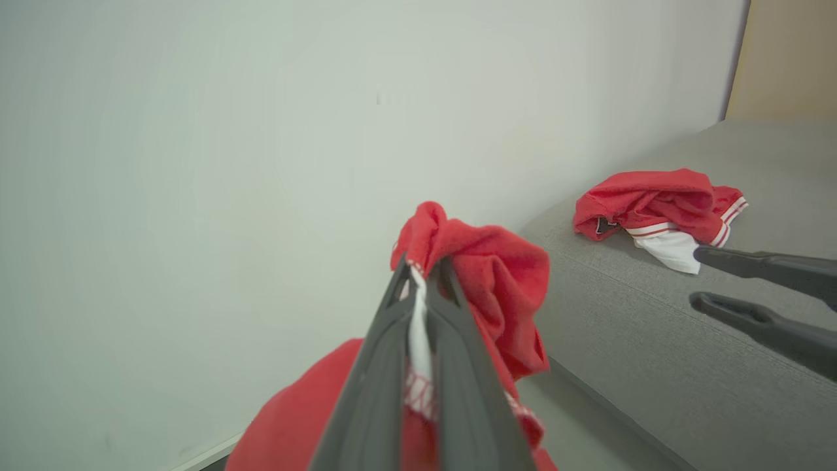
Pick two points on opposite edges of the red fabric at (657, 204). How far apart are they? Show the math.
Real size ≈ 25.7 cm
Endpoints: (576, 202), (739, 207)
Apparent size = √((739 - 576)² + (207 - 202)²) = 163 px
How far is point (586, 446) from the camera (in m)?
0.550
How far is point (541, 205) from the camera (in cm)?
81.2
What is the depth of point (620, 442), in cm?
54.5
